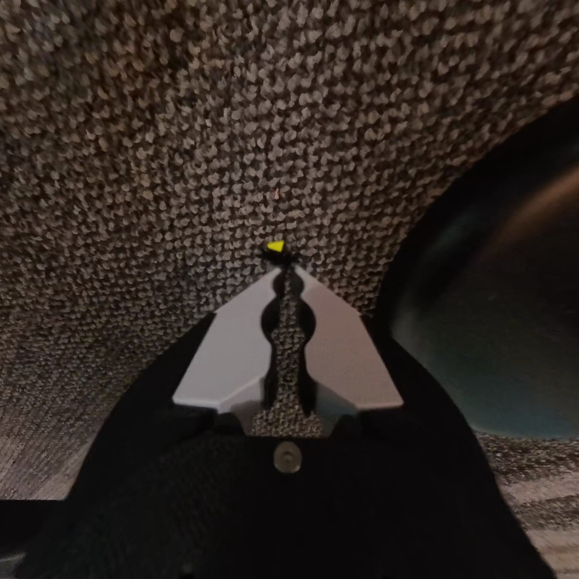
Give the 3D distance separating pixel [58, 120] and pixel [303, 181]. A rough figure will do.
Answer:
approx. 0.12 m
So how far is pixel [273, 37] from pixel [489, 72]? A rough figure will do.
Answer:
approx. 0.09 m
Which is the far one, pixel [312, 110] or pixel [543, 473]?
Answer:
pixel [543, 473]
